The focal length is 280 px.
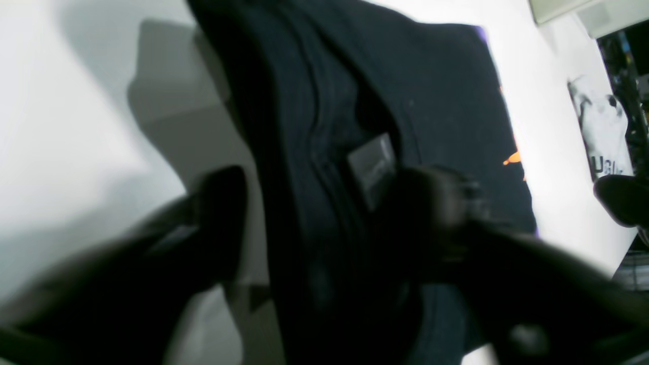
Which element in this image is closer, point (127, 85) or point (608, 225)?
point (127, 85)

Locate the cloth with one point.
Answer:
[431, 102]

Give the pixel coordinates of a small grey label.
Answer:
(372,164)

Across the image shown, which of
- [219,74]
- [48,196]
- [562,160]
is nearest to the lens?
[48,196]

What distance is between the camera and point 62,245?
0.300ft

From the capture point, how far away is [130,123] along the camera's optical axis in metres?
0.108

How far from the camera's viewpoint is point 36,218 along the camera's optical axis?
0.290ft

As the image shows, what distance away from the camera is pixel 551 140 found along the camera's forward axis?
1.400ft

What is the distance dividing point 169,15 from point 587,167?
69.2 centimetres

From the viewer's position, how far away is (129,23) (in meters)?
0.113

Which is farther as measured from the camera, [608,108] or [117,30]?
[608,108]

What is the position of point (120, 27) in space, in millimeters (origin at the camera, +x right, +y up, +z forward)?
(-85, 64, 110)

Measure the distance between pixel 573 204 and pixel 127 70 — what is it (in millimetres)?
572

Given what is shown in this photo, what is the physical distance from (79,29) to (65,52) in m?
0.011

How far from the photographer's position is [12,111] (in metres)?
0.088

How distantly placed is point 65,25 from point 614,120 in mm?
855

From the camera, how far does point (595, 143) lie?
545 millimetres

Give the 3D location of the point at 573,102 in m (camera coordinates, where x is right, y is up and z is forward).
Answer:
(0.502, 0.172, 0.560)

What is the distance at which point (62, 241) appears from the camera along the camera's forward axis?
9.2 centimetres
